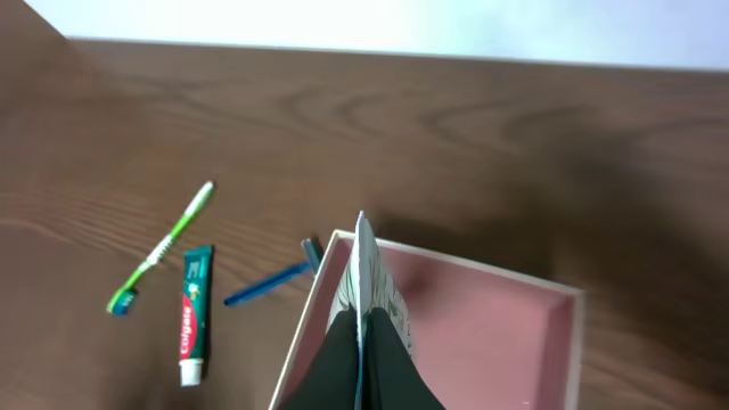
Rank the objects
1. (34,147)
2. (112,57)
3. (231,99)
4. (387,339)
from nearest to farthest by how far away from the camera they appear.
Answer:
(387,339) → (231,99) → (34,147) → (112,57)

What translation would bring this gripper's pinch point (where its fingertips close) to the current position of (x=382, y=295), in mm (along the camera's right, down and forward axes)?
(6, -8, 13)

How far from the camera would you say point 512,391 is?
12.34 inches

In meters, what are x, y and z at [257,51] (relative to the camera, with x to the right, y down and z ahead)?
(-0.157, -0.230, 0.560)

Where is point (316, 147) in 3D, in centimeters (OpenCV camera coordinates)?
(-5.6, -7.0, 46.5)

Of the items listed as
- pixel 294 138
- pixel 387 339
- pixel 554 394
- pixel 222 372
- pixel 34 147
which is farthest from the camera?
pixel 34 147

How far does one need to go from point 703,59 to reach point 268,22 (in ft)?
1.696

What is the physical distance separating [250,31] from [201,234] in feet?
1.005

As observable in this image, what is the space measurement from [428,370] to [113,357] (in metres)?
0.341

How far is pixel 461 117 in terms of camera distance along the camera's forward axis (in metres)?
0.439

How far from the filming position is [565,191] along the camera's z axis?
0.378 meters

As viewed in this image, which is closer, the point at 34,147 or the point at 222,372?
the point at 222,372

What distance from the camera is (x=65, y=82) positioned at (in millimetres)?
631

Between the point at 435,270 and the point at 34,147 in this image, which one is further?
the point at 34,147

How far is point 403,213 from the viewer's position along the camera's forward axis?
1.326 ft

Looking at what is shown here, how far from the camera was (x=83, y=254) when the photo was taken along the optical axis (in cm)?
46.9

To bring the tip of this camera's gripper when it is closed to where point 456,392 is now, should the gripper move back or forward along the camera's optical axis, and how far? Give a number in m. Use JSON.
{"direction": "forward", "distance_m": 0.228}

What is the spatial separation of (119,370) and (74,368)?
0.058 m

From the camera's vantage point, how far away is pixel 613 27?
15.00 inches

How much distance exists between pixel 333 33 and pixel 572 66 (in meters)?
0.304

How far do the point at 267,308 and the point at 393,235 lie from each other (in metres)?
0.155

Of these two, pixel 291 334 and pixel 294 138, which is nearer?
pixel 291 334

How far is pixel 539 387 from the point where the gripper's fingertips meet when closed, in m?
0.290

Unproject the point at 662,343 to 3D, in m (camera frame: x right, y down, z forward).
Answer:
(0.253, 0.118, 0.308)

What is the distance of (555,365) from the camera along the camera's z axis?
28.1 cm

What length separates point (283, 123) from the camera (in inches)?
19.37

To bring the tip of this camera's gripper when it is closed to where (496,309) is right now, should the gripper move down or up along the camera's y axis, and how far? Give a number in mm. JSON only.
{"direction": "down", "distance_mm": 64}
